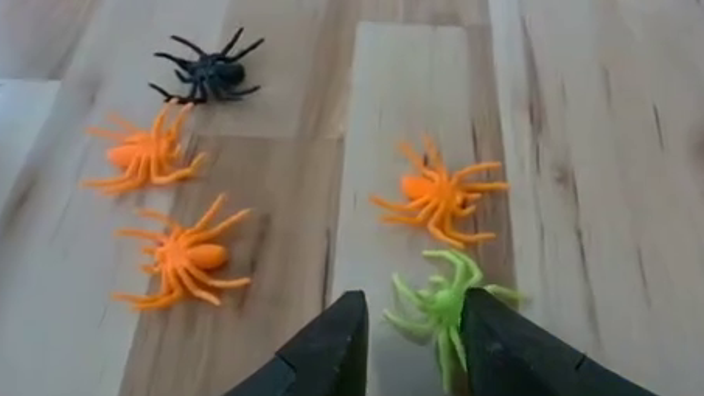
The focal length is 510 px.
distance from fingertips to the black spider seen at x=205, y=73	0.098 m.
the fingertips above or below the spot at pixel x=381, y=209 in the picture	Below.
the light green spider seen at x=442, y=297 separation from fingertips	0.010 m.
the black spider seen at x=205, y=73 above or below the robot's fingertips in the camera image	Above.
